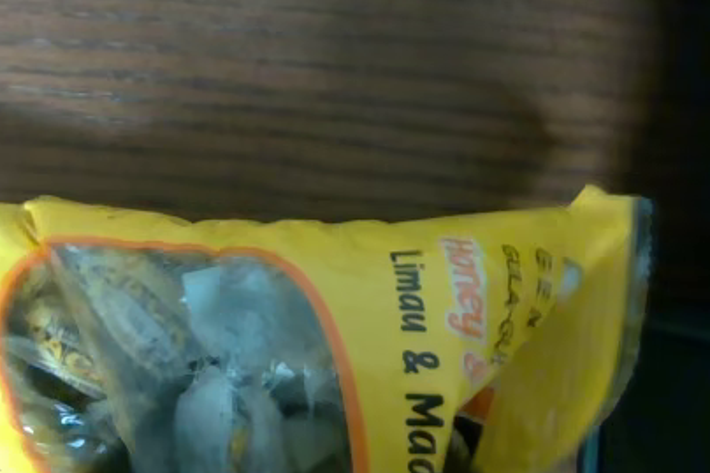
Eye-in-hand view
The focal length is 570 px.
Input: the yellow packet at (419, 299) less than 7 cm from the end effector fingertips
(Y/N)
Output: Y
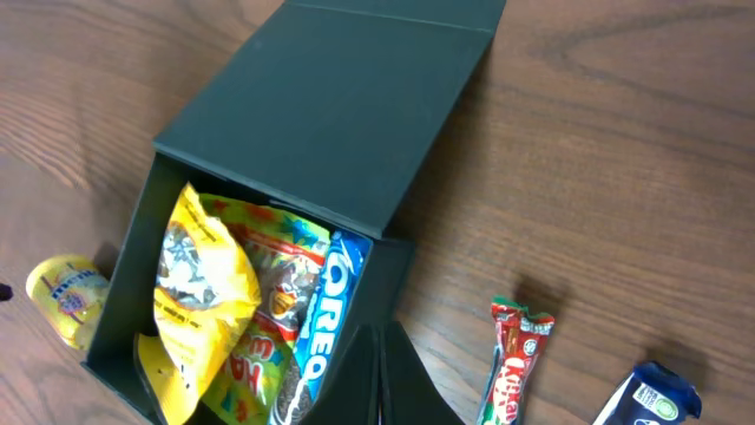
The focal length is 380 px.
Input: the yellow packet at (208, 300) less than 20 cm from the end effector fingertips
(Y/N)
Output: N
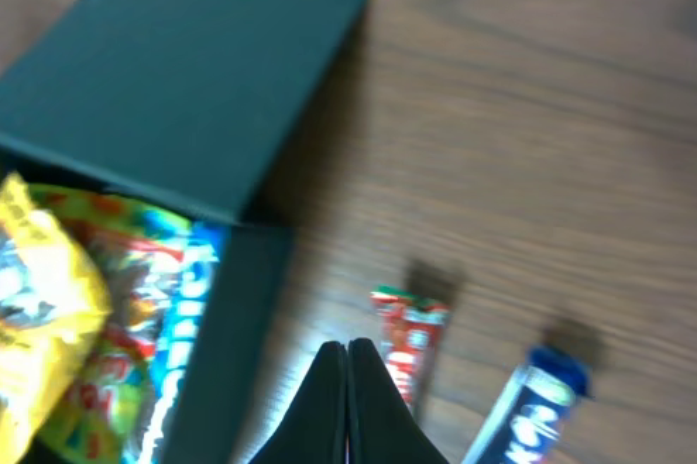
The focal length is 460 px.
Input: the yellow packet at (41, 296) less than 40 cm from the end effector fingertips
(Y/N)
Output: Y
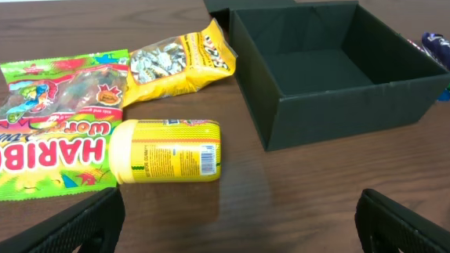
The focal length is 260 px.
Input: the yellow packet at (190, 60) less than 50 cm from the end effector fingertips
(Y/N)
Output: Y
